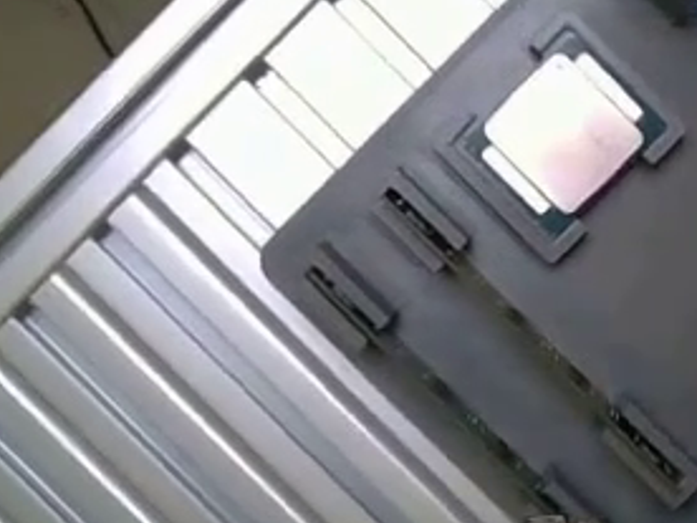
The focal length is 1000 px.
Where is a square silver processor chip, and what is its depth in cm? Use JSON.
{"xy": [564, 132], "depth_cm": 32.9}
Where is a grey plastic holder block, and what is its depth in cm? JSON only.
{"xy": [541, 342], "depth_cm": 34.3}
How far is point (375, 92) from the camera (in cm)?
35.1
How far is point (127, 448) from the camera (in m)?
0.358
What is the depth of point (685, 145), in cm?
34.2
